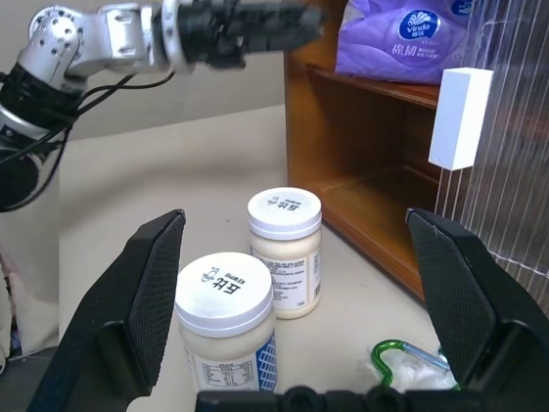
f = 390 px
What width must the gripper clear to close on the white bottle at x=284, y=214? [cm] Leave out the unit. 4.8
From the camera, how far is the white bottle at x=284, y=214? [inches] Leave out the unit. 10.4
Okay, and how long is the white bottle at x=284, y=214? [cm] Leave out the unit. 9.7
